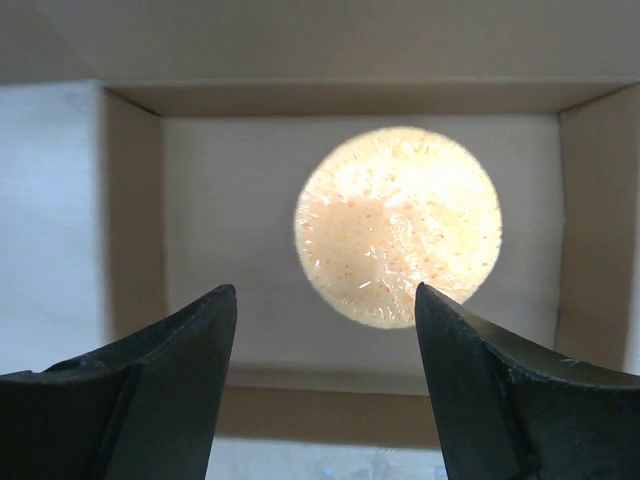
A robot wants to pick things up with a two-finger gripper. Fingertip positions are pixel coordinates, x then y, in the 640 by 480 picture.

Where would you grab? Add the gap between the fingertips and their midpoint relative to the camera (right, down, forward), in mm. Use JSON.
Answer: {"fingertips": [[325, 369], [343, 454]], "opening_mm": 58, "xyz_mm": [4, 105, 247]}

